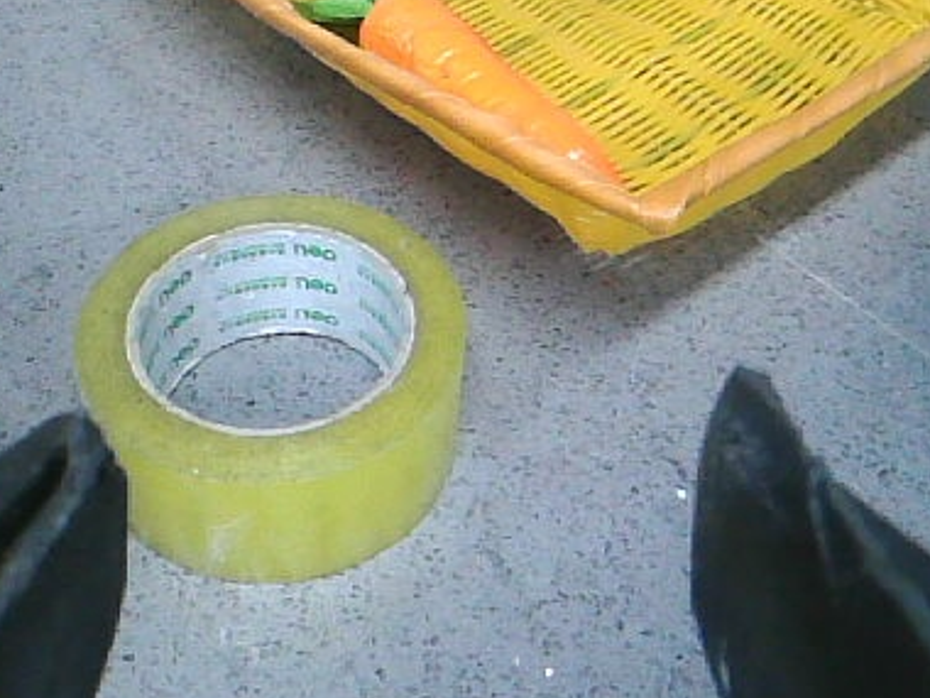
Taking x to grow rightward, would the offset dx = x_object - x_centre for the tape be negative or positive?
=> negative
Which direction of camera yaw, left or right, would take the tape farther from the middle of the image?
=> right
